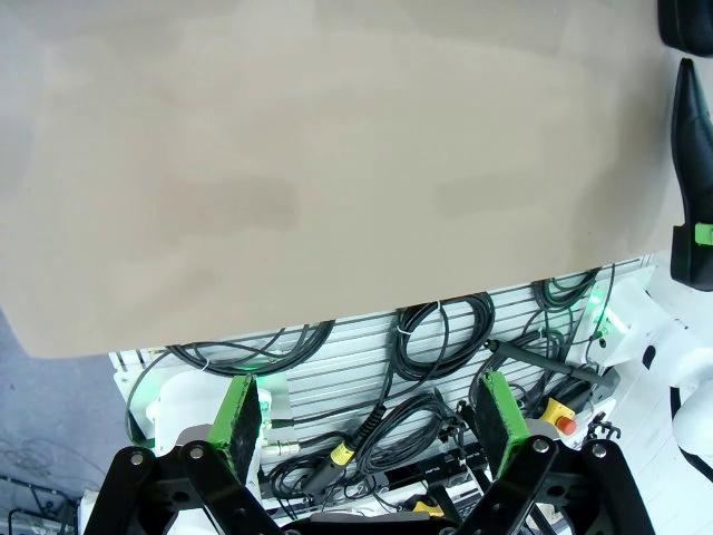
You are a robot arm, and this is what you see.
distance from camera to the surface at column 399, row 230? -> 33.1 cm
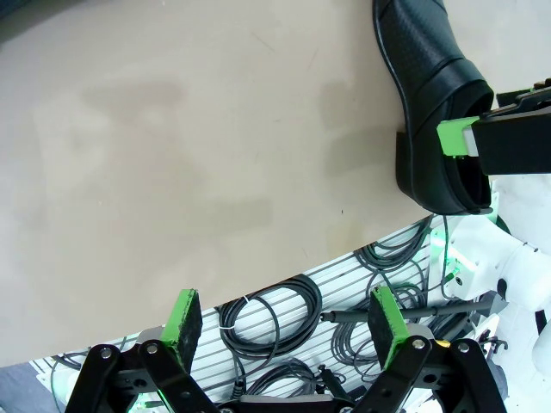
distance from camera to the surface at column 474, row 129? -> 14.1 cm
